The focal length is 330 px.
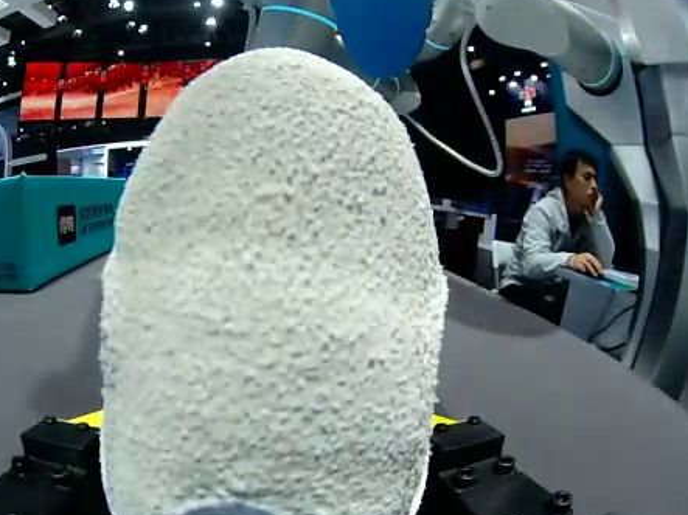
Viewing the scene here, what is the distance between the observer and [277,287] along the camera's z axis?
47 millimetres

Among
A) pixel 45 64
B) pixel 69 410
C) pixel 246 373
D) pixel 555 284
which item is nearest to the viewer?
pixel 246 373

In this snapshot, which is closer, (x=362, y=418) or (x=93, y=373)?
(x=362, y=418)

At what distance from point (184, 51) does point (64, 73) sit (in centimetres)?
215.7

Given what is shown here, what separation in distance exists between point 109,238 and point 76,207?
0.14 meters

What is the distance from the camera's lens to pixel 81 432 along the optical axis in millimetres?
52

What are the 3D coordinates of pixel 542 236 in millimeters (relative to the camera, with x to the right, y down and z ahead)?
(883, -110, 1254)

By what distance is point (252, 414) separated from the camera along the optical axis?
0.04 m

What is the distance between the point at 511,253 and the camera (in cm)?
151.4

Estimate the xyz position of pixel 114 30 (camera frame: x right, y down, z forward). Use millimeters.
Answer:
(-3574, -4122, 3588)

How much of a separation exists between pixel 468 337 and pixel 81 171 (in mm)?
5780

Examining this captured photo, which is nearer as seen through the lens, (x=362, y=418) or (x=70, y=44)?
(x=362, y=418)

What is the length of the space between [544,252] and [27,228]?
5.074 feet

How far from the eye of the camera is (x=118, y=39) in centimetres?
370.3

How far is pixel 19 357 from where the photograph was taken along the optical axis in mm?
136

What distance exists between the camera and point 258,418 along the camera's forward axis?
0.04 metres

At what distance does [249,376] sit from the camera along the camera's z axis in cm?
4.3

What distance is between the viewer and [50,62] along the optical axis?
3.13 meters

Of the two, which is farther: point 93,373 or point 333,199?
point 93,373

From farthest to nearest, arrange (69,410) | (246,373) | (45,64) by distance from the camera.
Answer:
(45,64)
(69,410)
(246,373)

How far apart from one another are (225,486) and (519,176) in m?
4.89

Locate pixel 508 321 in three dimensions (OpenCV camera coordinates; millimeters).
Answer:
(189, 66, 333)

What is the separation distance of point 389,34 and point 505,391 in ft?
0.78
